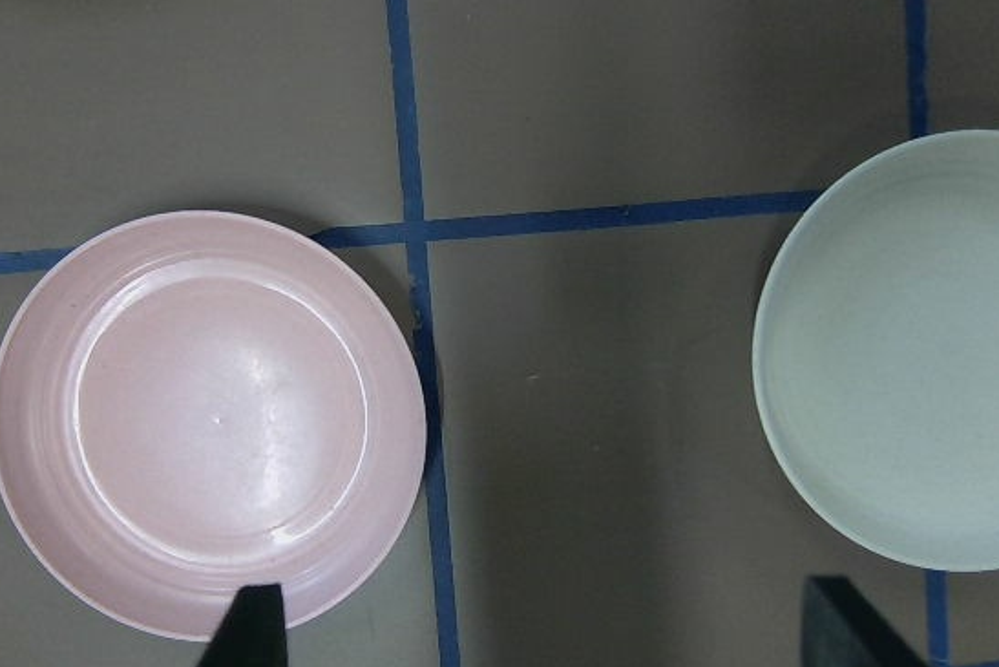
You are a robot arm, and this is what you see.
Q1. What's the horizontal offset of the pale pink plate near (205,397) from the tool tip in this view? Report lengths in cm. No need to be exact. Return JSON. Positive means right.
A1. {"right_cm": -14}

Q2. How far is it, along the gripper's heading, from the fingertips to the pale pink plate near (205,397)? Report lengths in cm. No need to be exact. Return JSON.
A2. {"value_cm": 25}

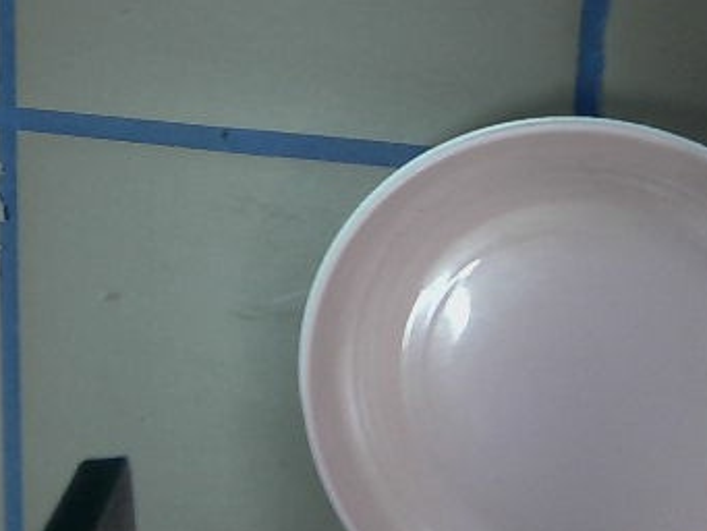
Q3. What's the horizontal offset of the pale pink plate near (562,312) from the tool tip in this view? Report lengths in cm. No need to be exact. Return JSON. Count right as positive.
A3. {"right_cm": 7}

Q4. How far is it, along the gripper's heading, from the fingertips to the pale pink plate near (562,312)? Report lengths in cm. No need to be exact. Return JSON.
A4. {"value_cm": 19}

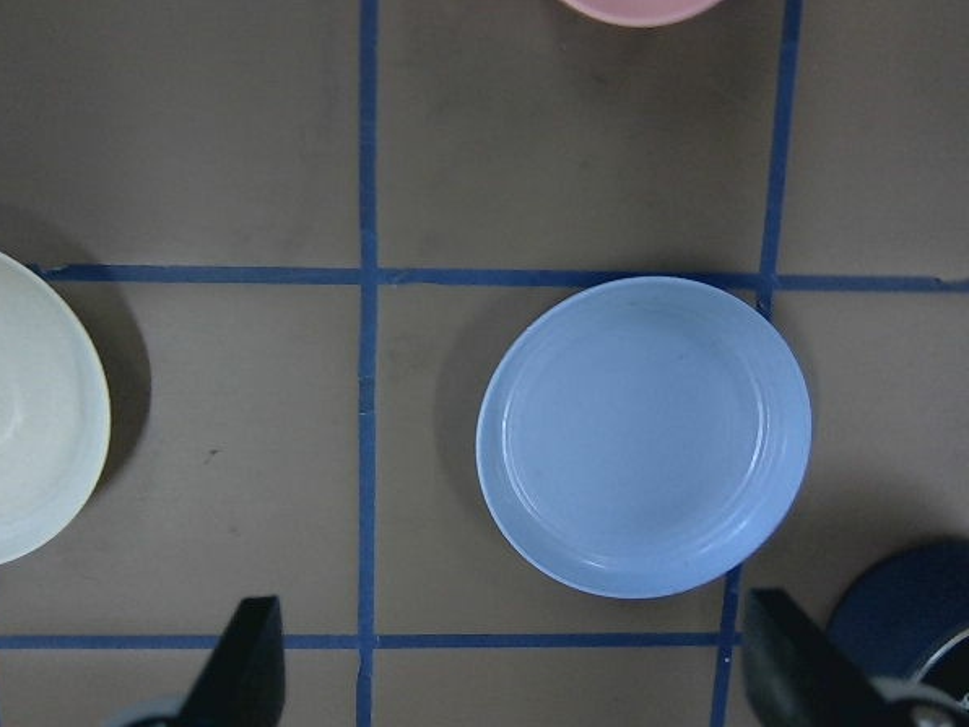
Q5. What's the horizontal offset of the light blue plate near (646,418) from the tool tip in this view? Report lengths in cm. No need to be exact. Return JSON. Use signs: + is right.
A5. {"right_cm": 11}

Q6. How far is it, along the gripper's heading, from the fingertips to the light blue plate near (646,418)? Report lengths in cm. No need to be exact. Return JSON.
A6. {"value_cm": 31}

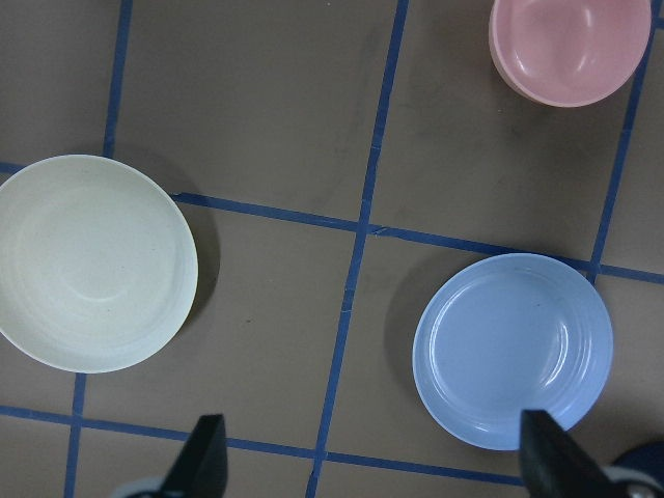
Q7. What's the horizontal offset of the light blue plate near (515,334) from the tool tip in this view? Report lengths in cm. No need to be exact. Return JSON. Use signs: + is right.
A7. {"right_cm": 17}

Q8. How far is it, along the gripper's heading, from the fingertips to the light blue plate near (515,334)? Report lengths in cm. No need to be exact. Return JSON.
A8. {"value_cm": 32}

